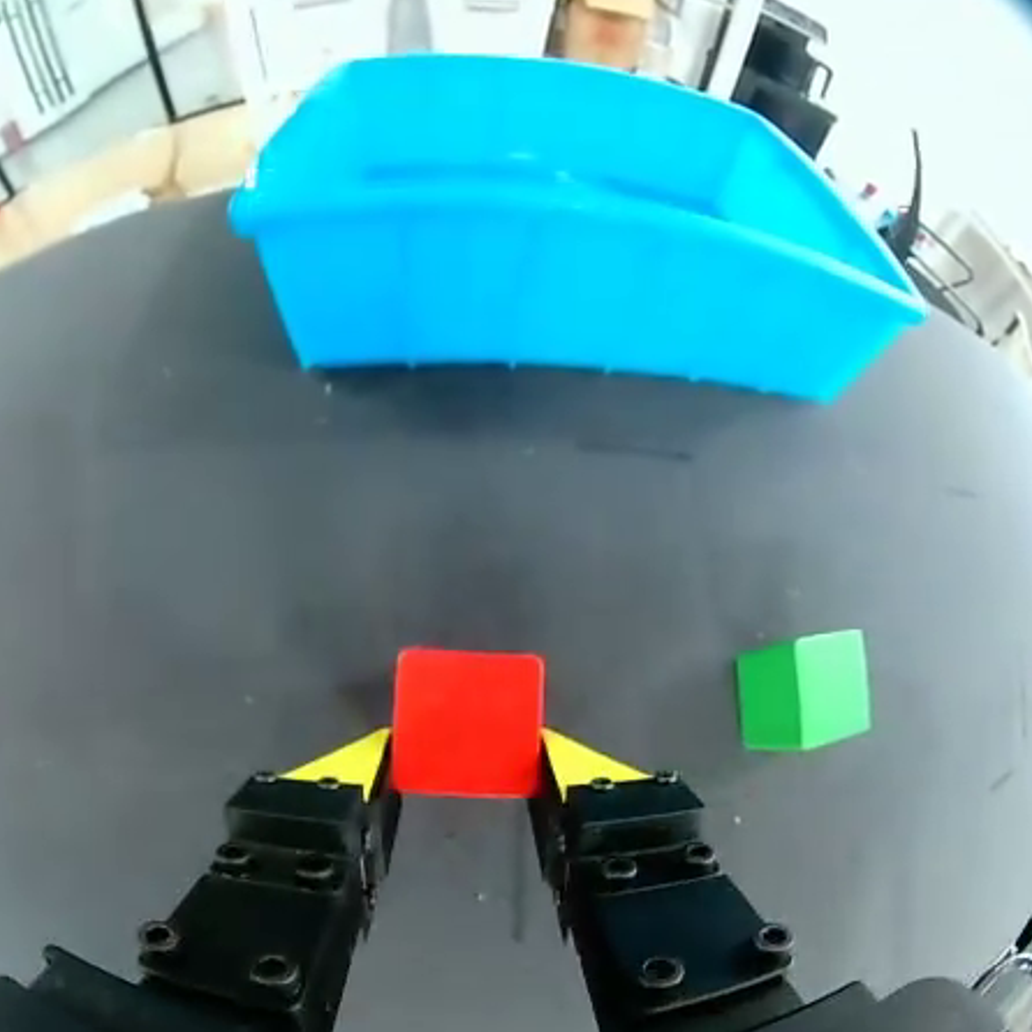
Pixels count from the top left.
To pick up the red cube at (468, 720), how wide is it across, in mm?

32 mm

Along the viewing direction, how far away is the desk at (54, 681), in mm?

116 mm

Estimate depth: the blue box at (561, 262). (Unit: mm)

114 mm

